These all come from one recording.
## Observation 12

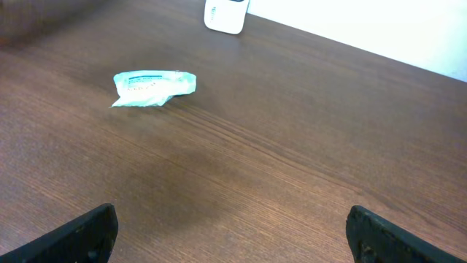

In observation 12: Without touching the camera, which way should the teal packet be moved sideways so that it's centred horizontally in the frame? Right.
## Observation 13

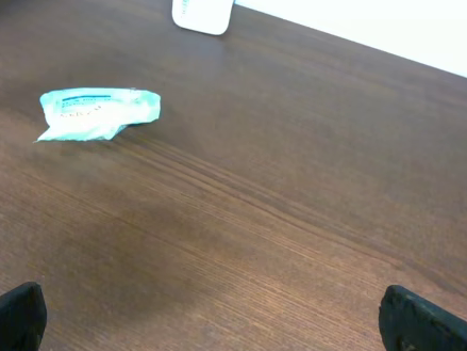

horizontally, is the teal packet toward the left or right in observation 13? Left.
